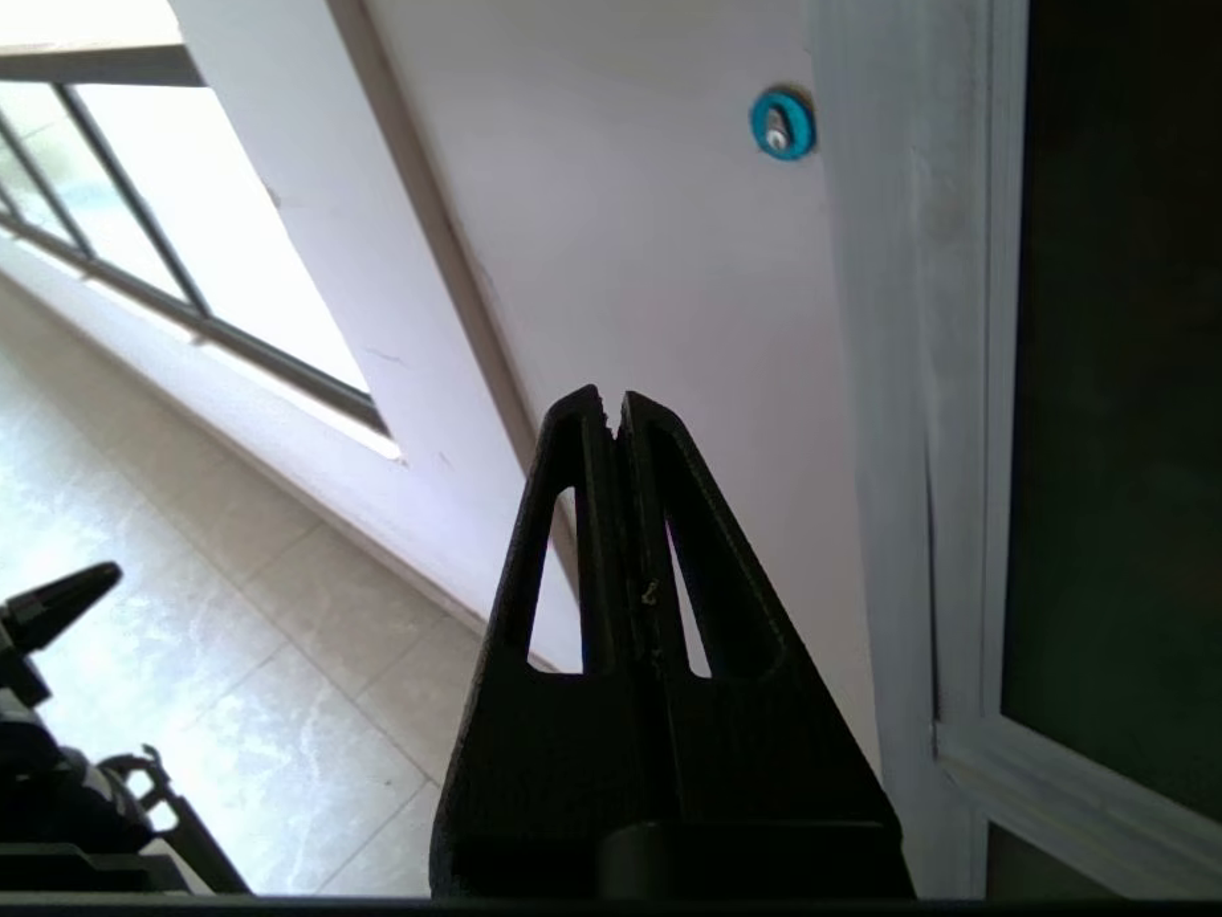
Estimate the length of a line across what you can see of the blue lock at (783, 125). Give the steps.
Physical size ≈ 4.9 cm
Edges: (783, 86), (783, 159)
Apparent size = 159 − 86 = 73 px
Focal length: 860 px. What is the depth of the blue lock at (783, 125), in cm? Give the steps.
Distance from the camera = focal length × physical size ÷ apparent size = 860 × 4.9 ÷ 73 = 57.7 cm
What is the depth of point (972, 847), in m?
0.552
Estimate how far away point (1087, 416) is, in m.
0.299
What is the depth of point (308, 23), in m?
0.924
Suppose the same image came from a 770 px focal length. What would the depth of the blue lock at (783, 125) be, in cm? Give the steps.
Distance from the camera = focal length × physical size ÷ apparent size = 770 × 4.9 ÷ 73 = 51.7 cm
